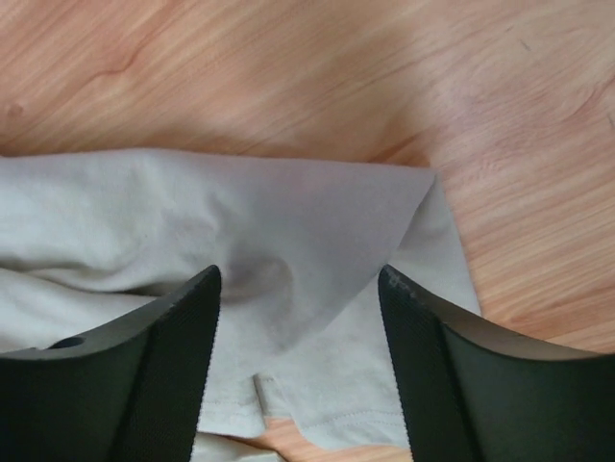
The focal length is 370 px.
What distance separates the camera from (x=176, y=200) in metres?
0.149

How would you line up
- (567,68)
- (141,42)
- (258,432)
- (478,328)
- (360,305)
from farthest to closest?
(258,432) → (360,305) → (141,42) → (567,68) → (478,328)

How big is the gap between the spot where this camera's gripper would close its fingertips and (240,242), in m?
0.029

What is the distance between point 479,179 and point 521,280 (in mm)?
49

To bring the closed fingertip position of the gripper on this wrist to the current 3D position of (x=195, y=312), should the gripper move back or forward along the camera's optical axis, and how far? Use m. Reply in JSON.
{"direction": "back", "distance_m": 0.025}

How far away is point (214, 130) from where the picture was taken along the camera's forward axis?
0.156 meters

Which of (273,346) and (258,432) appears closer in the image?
(273,346)

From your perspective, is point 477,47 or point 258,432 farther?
point 258,432

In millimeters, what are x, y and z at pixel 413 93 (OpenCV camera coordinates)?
(41, -50, 138)

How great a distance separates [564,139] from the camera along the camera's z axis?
0.135 metres

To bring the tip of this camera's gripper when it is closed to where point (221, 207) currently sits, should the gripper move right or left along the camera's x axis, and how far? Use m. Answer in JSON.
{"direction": "left", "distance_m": 0.031}

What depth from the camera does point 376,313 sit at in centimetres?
17.5

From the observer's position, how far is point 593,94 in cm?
12.8

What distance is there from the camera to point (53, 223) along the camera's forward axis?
158mm

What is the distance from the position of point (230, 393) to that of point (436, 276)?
0.410 feet

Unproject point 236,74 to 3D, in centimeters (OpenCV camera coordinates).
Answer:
(-2.6, -6.1, 14.6)

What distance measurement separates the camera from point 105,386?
6.8 centimetres

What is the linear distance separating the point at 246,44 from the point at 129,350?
117mm

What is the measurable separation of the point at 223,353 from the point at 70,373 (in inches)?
4.36

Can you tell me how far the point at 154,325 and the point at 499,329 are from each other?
8.4cm

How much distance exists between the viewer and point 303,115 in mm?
148

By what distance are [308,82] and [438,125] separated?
52 millimetres

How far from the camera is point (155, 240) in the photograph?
15.7 centimetres

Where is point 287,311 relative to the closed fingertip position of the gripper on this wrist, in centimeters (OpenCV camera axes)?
(-0.5, 1.4, 0.7)

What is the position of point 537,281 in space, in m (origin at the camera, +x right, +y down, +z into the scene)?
(0.099, 0.022, 0.155)

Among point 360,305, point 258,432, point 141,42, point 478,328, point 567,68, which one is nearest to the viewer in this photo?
point 478,328

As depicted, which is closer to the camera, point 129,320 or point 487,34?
point 129,320
